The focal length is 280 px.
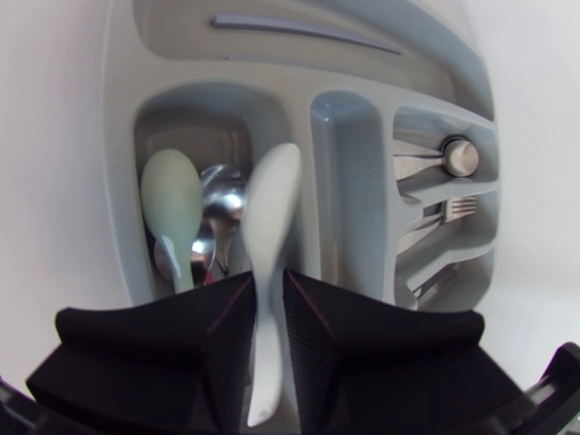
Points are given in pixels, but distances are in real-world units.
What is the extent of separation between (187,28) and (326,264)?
148 millimetres

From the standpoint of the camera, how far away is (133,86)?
70 mm

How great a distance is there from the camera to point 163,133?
104mm

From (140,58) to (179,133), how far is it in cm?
4.2

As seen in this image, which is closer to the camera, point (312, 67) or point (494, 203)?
point (312, 67)

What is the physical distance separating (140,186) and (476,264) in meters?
0.352

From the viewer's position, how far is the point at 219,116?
0.357ft

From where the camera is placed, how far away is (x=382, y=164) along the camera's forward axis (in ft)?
0.416

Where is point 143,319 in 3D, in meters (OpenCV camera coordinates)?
(-0.028, 0.020, 0.046)

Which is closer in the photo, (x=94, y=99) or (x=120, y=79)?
(x=120, y=79)

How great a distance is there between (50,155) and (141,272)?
6.7 centimetres

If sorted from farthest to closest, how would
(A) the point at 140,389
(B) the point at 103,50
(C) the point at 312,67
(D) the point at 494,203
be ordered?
(D) the point at 494,203, (C) the point at 312,67, (B) the point at 103,50, (A) the point at 140,389

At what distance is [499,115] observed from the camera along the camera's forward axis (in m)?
0.399

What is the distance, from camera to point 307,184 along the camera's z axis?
0.334 ft

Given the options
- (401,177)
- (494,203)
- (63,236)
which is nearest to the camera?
(63,236)

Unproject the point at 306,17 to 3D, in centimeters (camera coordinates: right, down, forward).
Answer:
(1.3, -12.9, 14.4)

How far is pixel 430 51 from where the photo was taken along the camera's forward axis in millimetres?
217

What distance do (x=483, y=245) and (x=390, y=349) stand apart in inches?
10.80

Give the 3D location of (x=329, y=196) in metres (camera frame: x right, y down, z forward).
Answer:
(0.022, -0.011, 0.149)

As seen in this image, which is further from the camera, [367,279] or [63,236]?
[367,279]

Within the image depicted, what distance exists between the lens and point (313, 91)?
101 millimetres

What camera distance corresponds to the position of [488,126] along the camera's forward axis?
21.5cm

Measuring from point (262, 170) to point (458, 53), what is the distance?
10.68 inches
